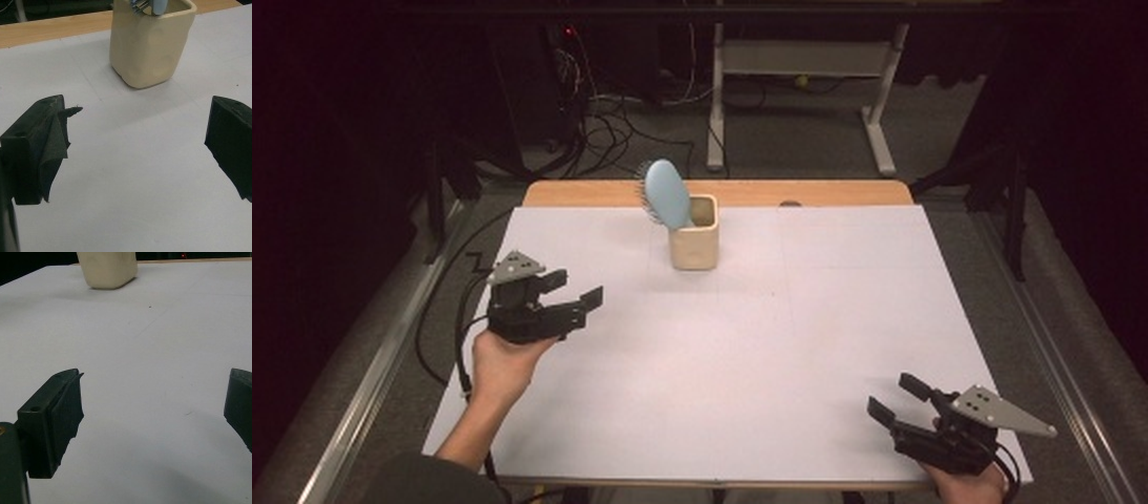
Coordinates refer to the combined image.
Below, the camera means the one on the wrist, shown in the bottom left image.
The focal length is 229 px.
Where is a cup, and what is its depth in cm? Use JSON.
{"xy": [107, 269], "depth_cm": 36.9}
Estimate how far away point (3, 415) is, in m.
0.192
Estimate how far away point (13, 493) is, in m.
0.046
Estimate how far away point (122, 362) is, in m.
0.220
